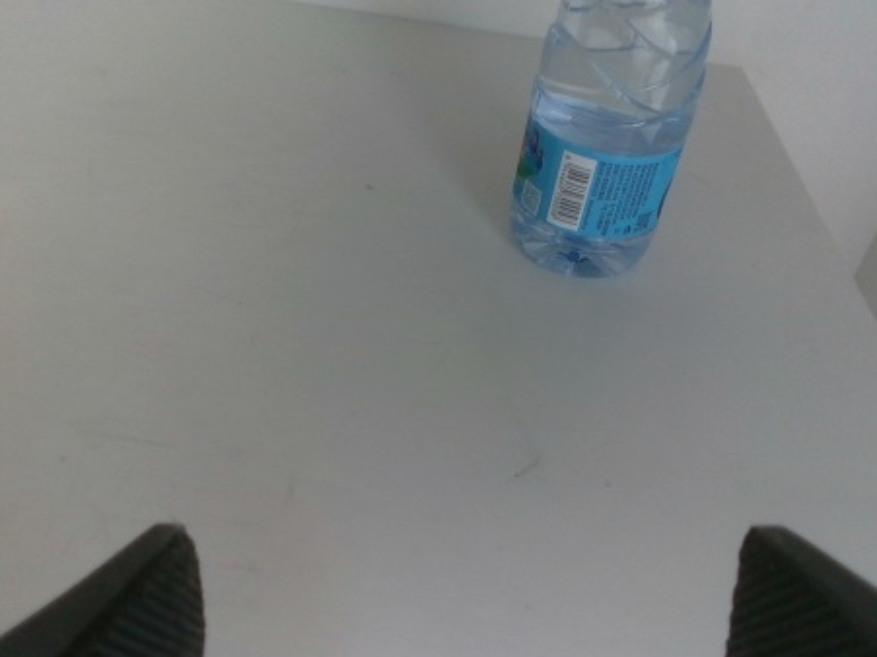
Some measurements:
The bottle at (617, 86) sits 26 cm from the gripper's fingertips.
